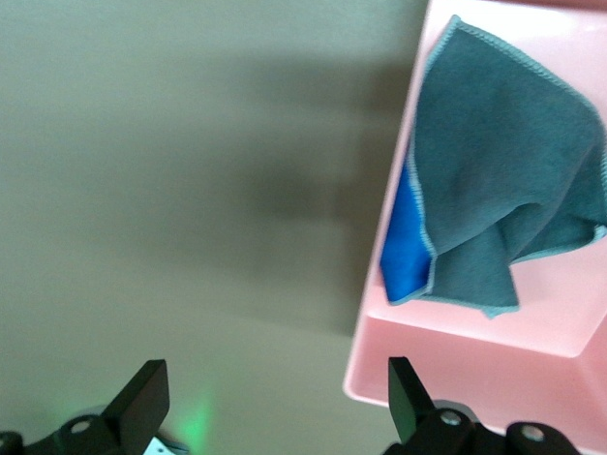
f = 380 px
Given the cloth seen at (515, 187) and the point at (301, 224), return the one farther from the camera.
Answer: the point at (301, 224)
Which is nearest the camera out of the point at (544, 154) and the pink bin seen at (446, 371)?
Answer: the point at (544, 154)
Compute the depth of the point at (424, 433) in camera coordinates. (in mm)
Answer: 98 millimetres
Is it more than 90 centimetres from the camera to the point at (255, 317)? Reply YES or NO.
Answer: NO
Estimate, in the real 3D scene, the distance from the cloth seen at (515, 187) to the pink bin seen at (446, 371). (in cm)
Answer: 18.5 centimetres
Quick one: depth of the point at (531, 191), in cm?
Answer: 27.5 centimetres
